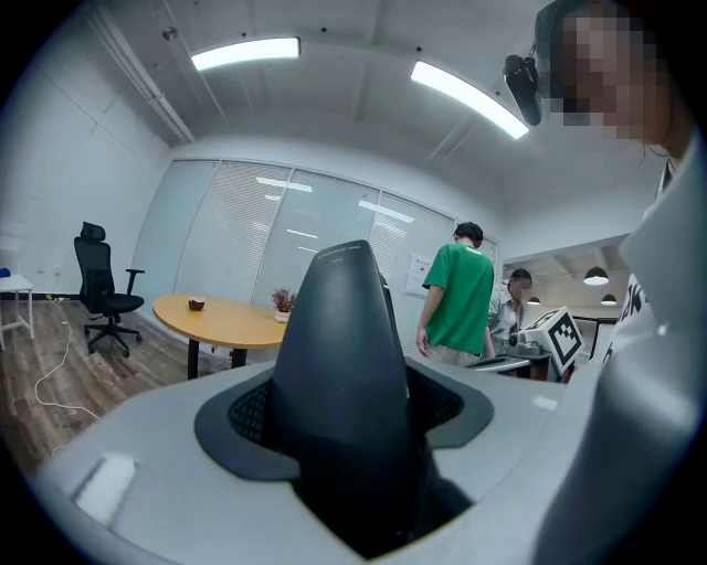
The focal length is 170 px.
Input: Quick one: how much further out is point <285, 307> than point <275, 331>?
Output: 0.24 m.
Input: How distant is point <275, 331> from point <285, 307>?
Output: 0.27 m.
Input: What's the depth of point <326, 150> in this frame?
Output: 1.83 m.
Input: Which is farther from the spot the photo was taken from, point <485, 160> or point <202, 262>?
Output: Point <485, 160>.
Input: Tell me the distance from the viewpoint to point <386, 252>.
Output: 1.88 m.
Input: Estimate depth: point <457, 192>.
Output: 2.14 m.
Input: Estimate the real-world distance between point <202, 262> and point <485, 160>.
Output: 4.47 m.
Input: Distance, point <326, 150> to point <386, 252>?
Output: 1.55 m.
